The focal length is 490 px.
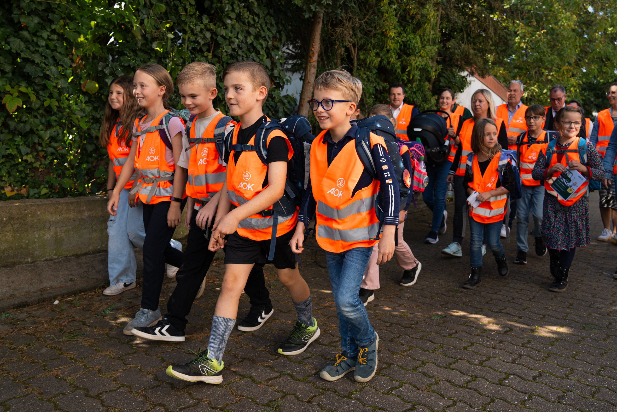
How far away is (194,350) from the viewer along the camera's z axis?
3607 millimetres

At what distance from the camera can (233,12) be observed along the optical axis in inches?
238

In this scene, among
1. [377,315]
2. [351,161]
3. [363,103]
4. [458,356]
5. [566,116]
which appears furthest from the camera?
[363,103]

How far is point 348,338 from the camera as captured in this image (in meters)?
3.33

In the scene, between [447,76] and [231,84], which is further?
[447,76]

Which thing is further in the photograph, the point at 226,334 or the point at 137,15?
the point at 137,15

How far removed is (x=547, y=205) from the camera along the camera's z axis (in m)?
5.55

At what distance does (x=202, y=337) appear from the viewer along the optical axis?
12.7ft

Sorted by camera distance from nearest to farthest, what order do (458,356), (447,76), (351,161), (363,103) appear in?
(351,161) → (458,356) → (363,103) → (447,76)

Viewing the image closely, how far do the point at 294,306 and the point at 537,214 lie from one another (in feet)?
13.5

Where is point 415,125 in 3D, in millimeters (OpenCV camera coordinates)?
(1477, -1098, 6738)

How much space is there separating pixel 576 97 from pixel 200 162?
2497 cm

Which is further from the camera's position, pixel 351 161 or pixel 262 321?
pixel 262 321

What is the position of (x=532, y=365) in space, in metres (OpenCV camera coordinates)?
(1.60, 1.14, 3.49)

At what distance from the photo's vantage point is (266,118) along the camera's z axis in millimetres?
3299

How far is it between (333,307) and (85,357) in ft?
7.06

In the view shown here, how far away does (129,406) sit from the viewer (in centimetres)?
284

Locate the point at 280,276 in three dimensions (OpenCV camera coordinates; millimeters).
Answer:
(-197, 505, 3500)

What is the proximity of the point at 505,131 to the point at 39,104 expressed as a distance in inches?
218

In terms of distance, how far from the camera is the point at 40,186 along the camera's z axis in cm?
491

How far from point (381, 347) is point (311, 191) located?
1406 mm

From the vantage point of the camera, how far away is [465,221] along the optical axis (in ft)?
32.3

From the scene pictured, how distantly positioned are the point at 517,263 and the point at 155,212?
4.81 meters
